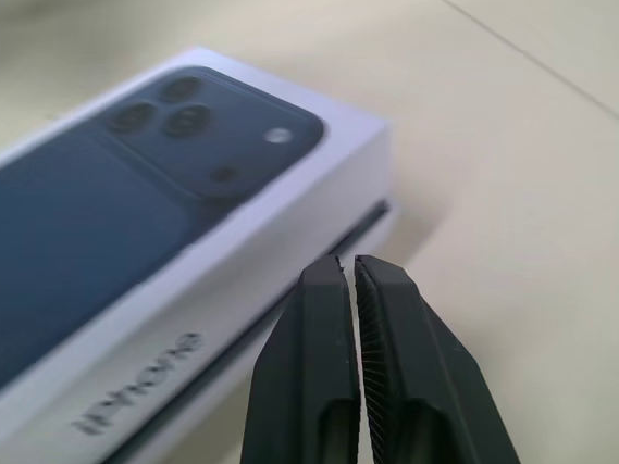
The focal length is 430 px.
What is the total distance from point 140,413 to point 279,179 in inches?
2.38

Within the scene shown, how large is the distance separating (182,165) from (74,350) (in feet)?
0.17

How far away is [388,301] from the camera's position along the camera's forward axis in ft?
0.24

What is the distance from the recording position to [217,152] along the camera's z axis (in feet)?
0.38

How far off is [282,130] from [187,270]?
0.05 metres

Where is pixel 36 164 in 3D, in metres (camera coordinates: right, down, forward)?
(-0.078, -0.019, 0.122)

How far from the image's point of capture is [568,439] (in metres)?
0.10

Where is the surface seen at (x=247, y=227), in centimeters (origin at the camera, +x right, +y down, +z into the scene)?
(-1.4, -0.1, 9.5)

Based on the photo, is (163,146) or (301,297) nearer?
(301,297)

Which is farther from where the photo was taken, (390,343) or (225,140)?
(225,140)

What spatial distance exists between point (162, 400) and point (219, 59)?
0.11 meters

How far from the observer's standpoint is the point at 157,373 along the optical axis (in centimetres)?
9.0

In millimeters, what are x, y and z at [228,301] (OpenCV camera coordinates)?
(-18, 15, 95)

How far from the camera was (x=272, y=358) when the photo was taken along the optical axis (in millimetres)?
67

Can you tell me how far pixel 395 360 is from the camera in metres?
0.06

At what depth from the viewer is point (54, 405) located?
77 millimetres

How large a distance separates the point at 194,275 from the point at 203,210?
0.061ft

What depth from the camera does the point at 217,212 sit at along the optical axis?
0.10 m

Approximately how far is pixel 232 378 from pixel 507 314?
0.08 m

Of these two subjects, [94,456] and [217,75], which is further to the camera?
[217,75]

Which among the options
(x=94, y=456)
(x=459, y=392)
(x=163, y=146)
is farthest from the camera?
(x=163, y=146)

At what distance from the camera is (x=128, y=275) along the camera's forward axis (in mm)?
91

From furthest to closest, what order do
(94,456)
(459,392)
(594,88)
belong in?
(594,88)
(94,456)
(459,392)
